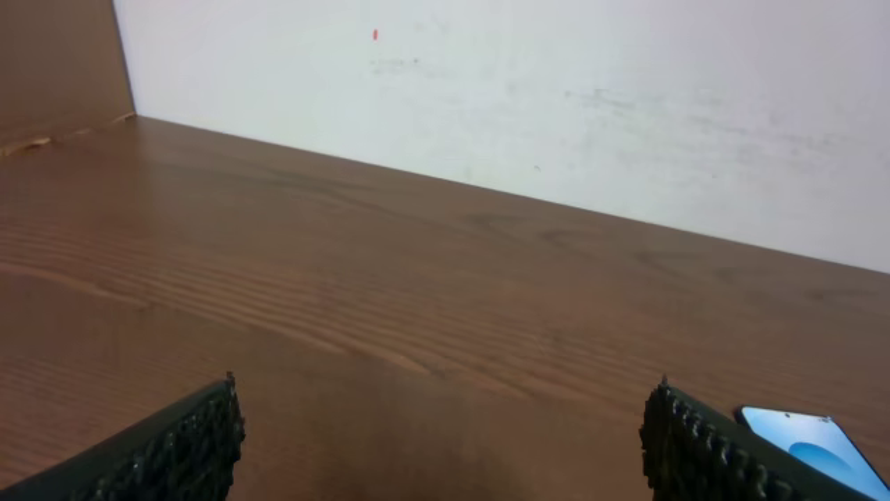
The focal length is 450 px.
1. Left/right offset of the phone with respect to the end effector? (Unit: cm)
right by 25
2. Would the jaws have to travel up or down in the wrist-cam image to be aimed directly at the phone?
down
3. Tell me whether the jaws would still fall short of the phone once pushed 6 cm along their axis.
Yep
